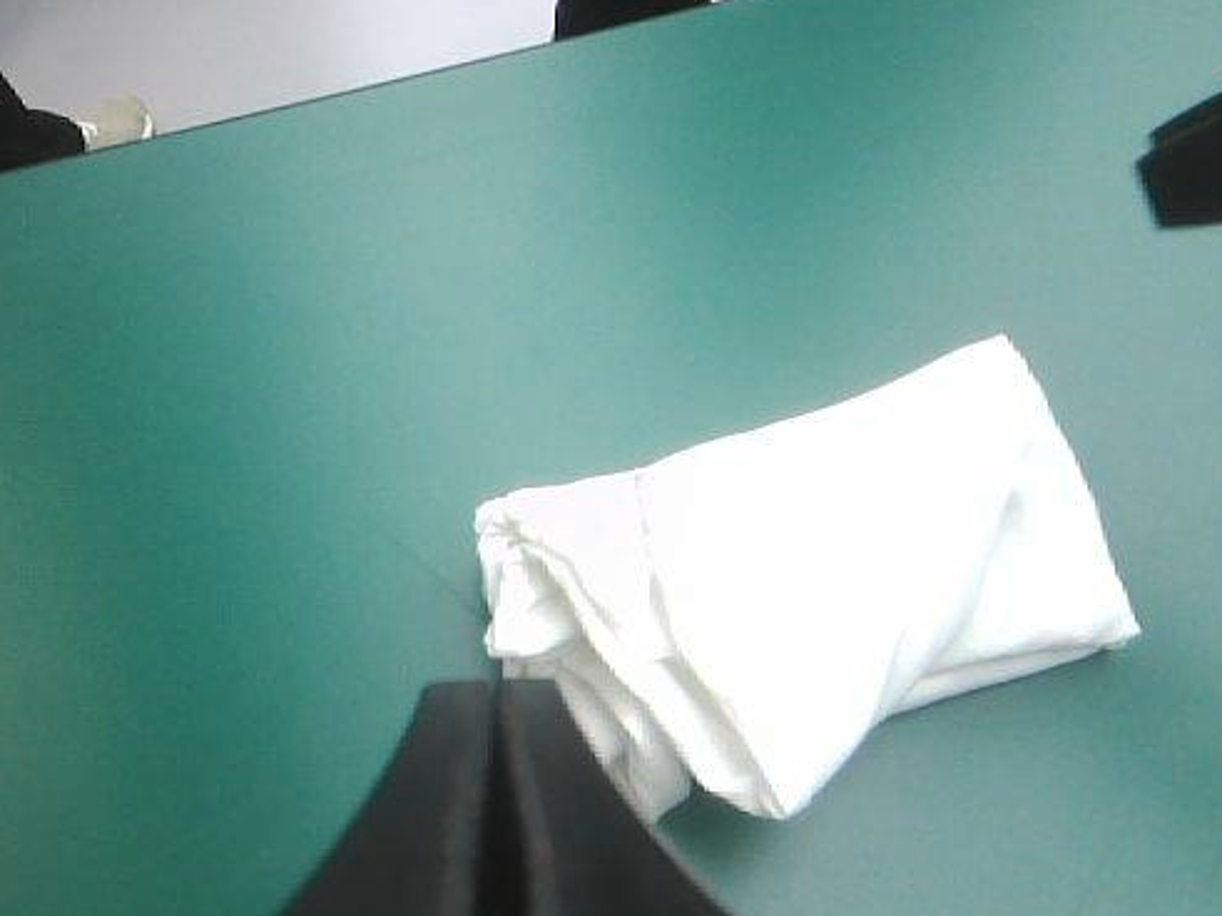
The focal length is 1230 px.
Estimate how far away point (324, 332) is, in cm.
54.5
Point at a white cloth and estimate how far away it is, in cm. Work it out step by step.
Location: (735, 603)
Edge pixels: (747, 433), (849, 753)
Size in pixels = sqrt((849 - 747)^2 + (753 - 433)^2) = 336 px
Physical size: about 12.1 cm
Depth = focal length * physical size / size in pixels = 1230 * 12.1 / 336 = 44.3 cm
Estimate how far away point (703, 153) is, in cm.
58.1
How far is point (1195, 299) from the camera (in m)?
0.533
